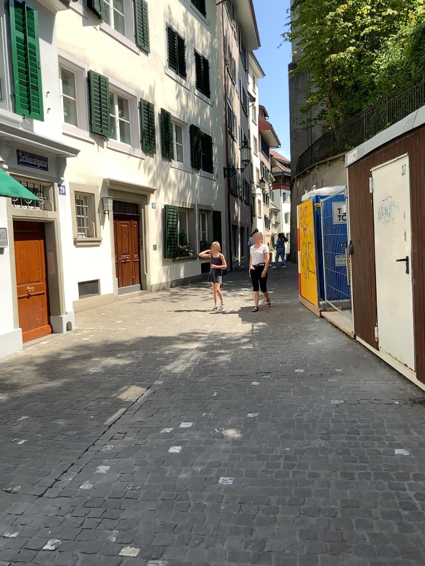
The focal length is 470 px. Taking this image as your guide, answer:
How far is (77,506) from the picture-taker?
2.81m

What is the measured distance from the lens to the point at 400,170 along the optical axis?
14.3 ft

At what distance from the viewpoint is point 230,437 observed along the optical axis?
3.61 metres

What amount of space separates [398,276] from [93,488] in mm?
3328

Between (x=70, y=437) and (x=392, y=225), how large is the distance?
11.6 ft

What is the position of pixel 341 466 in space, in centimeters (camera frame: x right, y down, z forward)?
(82, 120, 305)

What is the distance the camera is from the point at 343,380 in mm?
4738

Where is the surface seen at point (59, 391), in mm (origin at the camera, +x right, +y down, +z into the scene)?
(-1586, 1137, 4867)

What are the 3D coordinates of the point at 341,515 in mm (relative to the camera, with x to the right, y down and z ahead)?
(685, 1258, 2533)

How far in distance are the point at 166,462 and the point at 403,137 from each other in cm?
347

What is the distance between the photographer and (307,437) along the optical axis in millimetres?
3508

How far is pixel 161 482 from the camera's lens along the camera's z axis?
3.02 meters

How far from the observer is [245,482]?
2.95 m

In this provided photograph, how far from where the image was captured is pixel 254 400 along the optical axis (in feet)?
14.4

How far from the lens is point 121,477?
311 cm

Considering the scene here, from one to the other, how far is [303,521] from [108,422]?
6.82 ft
